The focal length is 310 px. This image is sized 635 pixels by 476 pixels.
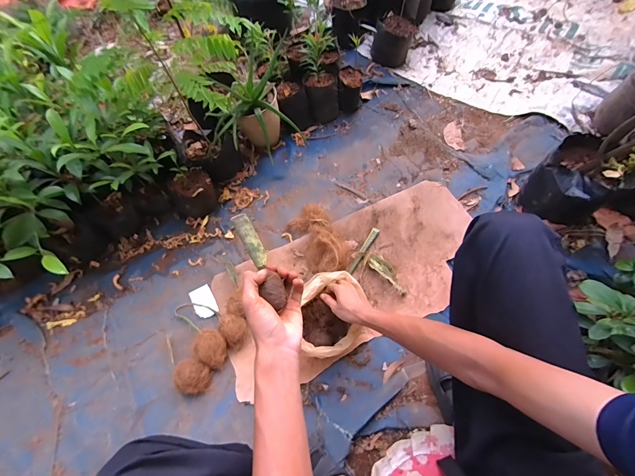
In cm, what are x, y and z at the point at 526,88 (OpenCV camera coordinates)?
(83.8, -60.1, 124.5)

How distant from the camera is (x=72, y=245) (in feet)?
3.174

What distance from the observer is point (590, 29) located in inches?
56.17

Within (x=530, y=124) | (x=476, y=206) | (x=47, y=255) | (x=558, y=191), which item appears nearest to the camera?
(x=47, y=255)

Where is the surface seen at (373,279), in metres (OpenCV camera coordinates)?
(0.165, 0.122, 0.908)

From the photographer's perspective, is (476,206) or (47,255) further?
(476,206)

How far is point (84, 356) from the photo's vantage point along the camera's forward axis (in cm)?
85.4

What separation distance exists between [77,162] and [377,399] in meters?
0.915

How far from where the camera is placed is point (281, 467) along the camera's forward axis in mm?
317

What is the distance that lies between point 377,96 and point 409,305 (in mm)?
860

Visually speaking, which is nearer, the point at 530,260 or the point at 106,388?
the point at 530,260

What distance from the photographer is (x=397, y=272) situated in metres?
0.901

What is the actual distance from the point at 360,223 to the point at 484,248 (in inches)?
22.84

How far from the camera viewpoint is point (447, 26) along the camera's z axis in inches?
57.76

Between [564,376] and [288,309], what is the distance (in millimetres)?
317

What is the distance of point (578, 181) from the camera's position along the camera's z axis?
2.640 feet

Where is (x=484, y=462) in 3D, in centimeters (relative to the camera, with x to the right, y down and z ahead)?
(22.2, 29.7, 41.2)

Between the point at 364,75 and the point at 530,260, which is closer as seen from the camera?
the point at 530,260

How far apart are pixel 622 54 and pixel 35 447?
2.402 meters

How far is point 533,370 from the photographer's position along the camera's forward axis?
32.9cm

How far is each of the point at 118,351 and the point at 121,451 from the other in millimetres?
611

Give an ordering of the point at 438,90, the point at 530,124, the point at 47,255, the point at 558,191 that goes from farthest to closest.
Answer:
the point at 438,90
the point at 530,124
the point at 558,191
the point at 47,255

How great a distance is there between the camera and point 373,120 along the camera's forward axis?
3.922 ft
